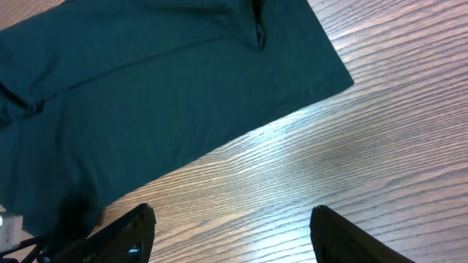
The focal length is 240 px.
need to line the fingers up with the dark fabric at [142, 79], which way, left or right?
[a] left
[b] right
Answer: a
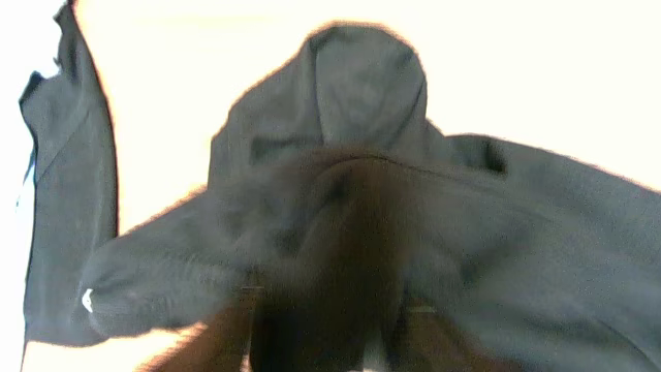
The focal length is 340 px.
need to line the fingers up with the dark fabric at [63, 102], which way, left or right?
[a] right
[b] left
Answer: b
